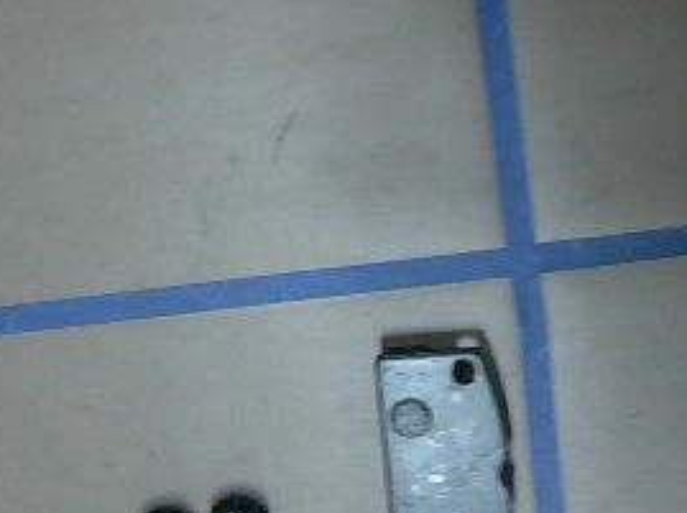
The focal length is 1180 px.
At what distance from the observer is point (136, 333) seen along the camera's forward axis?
41.6 cm

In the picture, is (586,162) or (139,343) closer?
(586,162)

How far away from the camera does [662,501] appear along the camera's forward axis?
0.415m

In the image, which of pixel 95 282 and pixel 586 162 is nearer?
pixel 586 162

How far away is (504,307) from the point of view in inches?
15.73

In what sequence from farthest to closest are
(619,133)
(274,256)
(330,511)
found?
(330,511) > (274,256) > (619,133)

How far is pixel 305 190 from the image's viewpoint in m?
0.395

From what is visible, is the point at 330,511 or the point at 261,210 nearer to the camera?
the point at 261,210

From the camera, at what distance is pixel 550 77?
14.74 inches

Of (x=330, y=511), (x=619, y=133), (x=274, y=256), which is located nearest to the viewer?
(x=619, y=133)

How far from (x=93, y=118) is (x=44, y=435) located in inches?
4.57

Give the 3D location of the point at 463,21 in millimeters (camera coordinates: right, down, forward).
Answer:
(38, -75, 372)

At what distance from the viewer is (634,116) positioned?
0.375m

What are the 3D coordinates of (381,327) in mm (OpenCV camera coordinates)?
(13, 24, 406)

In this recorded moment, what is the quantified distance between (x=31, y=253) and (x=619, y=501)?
220mm

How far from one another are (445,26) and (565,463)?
0.158 meters

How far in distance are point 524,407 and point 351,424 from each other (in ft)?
0.199

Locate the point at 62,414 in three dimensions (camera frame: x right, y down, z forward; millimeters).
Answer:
(-98, 55, 429)

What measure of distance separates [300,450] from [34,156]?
135 millimetres

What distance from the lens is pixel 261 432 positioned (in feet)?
1.385

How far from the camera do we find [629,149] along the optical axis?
14.90 inches

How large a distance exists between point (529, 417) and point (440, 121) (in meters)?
0.109

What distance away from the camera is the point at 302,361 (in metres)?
0.413
